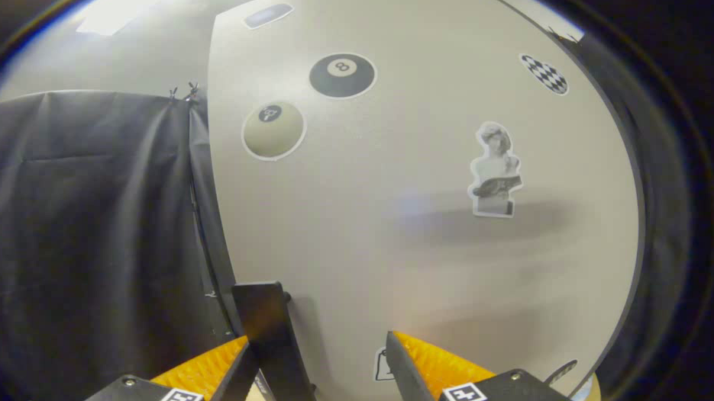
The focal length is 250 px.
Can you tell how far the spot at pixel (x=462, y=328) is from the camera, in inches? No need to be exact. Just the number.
5

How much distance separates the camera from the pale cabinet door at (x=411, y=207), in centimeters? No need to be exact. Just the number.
15

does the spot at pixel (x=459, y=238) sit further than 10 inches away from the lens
no

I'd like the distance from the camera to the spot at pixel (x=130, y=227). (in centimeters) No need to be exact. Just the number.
33

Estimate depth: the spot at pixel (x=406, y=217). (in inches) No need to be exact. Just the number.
6

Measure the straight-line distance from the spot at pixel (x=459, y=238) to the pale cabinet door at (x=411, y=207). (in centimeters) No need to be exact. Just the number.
4

